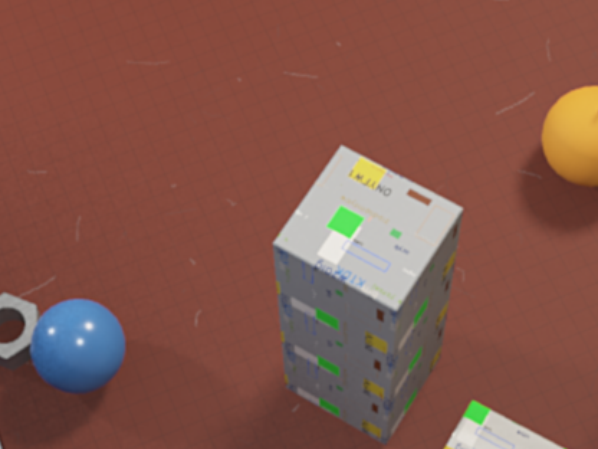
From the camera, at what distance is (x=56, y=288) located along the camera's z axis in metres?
0.950

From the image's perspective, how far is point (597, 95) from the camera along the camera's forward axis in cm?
93.9

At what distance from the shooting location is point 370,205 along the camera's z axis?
29.52 inches

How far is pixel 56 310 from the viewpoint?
88.7cm

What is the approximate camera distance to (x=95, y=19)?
3.427 ft

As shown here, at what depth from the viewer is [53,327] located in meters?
0.877

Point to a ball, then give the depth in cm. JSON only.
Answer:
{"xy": [78, 346], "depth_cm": 87.2}

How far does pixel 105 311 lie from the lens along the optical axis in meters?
0.894

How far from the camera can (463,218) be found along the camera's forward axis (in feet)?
3.168

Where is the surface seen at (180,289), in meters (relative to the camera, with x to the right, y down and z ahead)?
(-0.075, 0.041, 0.947)

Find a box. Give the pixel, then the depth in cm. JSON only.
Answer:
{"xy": [364, 291], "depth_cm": 72.8}
